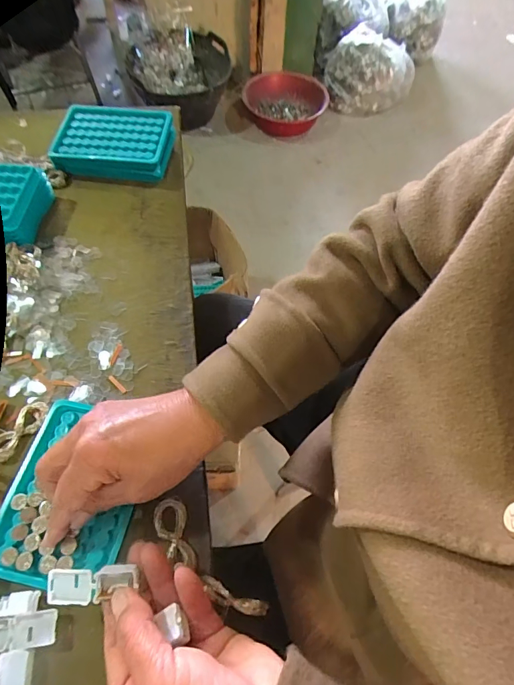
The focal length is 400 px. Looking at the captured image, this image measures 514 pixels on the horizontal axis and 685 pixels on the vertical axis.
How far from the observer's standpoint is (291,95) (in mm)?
1775

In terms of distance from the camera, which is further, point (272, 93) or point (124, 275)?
point (272, 93)

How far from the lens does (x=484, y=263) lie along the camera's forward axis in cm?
18.0

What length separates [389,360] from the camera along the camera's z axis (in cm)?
25.9

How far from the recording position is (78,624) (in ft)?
0.883

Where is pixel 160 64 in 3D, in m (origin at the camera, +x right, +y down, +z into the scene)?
(-0.365, -1.056, 1.518)

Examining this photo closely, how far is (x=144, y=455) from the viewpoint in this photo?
25.6cm

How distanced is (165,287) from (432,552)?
1.061 feet

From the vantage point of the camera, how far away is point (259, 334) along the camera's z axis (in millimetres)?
283

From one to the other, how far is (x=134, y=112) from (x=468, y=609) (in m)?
0.559

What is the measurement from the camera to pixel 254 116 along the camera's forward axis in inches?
64.31

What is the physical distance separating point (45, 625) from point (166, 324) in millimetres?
244

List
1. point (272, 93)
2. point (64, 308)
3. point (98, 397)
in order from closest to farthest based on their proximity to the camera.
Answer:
point (98, 397), point (64, 308), point (272, 93)

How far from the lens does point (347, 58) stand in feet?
5.329

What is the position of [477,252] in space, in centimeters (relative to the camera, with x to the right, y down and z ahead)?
(10.0, -4.1, 18.2)

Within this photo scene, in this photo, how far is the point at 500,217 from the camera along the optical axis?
0.570 ft

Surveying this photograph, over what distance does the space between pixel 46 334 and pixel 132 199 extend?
0.627ft

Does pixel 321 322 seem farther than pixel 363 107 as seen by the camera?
No

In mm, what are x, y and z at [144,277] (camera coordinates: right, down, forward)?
(-117, -67, 416)

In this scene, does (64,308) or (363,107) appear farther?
(363,107)

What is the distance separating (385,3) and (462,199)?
218.0cm

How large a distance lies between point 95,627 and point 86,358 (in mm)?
207

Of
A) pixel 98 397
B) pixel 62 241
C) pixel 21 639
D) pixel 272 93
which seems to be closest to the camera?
pixel 21 639
